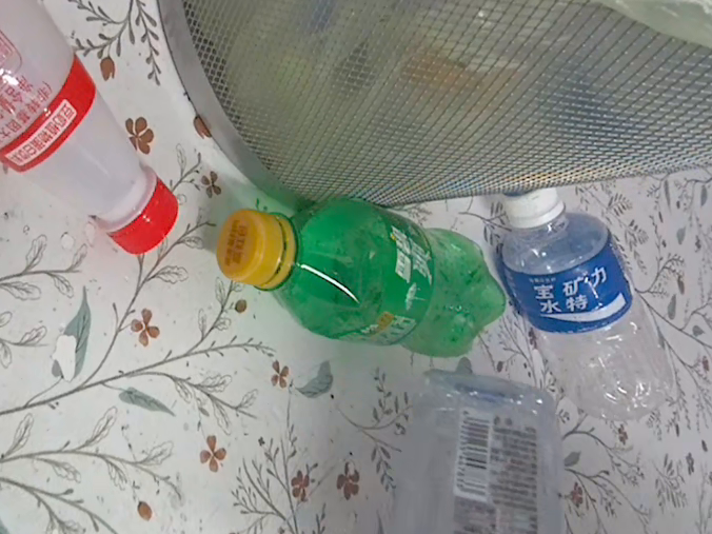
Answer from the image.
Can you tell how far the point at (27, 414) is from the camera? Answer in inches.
9.5 inches, roughly.
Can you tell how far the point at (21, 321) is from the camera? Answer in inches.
9.5 inches, roughly.
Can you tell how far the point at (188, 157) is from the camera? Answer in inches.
12.5 inches, roughly.
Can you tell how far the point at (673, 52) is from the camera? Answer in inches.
8.9 inches, roughly.
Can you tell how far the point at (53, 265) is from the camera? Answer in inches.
10.1 inches, roughly.
